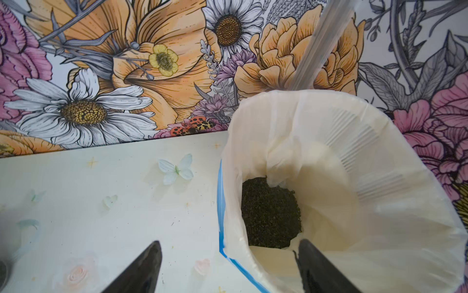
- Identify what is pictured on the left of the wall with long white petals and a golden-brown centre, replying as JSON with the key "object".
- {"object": "daisy"}
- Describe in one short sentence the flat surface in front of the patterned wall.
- It is a white surface with faint butterfly decorations.
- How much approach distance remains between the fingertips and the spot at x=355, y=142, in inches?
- To be level with the spot at x=355, y=142, the gripper must still advance 8.7 inches.
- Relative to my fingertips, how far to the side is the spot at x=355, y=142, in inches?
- Taken left-right from the claw, the spot at x=355, y=142 is located 9.2 inches right.
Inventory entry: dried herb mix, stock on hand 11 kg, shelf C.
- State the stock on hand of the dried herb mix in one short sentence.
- The stock on hand is 11 kg.
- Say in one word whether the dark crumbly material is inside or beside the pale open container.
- Inside
